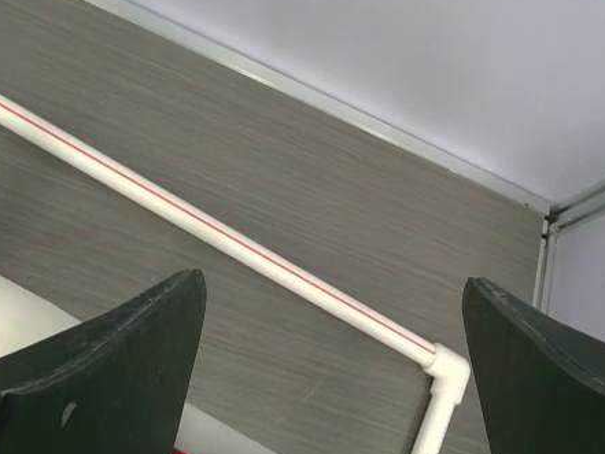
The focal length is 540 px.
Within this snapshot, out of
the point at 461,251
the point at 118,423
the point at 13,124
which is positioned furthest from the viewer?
the point at 461,251

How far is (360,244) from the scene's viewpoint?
605mm

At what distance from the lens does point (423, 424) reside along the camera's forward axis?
1.809 feet

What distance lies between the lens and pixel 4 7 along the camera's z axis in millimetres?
585

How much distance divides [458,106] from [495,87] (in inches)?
2.14

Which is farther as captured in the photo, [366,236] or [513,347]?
[366,236]

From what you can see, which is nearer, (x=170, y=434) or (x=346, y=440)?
(x=170, y=434)

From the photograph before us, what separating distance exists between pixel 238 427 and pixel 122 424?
43.7 cm

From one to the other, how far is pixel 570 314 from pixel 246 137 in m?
0.45

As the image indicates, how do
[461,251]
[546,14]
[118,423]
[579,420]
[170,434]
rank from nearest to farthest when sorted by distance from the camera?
[579,420], [118,423], [170,434], [546,14], [461,251]

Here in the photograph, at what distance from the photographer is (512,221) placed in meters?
0.68

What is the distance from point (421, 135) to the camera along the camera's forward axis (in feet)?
2.23

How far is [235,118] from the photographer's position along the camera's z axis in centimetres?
61.6

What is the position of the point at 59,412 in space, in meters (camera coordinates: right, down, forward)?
(-0.034, 0.026, 0.078)

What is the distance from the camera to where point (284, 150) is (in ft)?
2.03

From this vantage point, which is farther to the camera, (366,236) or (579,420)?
(366,236)

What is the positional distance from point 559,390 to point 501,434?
0.114ft

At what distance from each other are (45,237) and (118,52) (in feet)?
0.73

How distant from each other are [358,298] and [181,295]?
46.4 centimetres

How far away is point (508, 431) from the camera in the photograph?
0.345 ft

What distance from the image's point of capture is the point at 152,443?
11.4 centimetres

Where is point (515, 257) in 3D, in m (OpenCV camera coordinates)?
(0.268, 0.038, 0.659)

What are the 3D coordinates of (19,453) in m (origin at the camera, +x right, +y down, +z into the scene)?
(-0.035, 0.028, 0.069)
